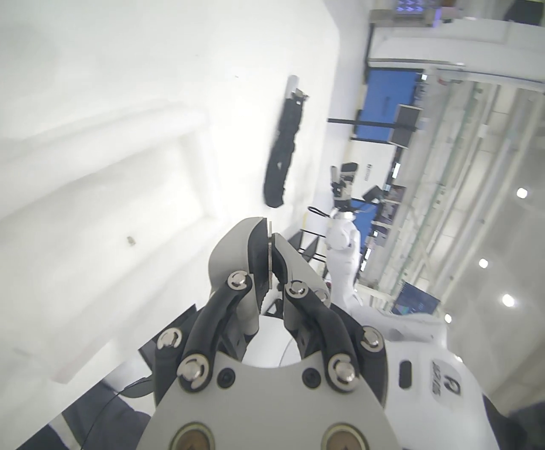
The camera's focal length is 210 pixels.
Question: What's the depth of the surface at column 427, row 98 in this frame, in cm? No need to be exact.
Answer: 364

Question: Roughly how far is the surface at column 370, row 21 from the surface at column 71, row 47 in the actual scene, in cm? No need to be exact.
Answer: 458

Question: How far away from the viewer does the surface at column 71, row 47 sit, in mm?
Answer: 136

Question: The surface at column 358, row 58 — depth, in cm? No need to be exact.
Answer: 304

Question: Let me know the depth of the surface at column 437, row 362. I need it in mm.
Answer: 381

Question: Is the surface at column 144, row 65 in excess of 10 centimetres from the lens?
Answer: Yep

